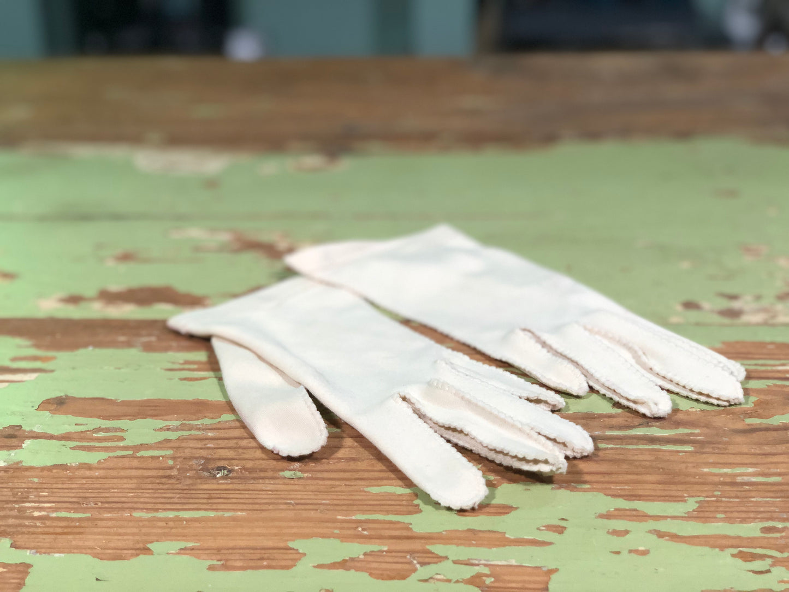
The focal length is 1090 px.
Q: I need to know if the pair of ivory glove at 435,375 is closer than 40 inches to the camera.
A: Yes.
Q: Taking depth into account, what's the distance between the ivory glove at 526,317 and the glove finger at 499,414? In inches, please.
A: The actual distance between the ivory glove at 526,317 and the glove finger at 499,414 is close to 4 inches.
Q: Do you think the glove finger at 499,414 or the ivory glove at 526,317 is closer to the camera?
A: When the glove finger at 499,414 and the ivory glove at 526,317 are compared by distance to the camera, the closer is the glove finger.
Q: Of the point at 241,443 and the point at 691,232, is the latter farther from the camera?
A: Yes.
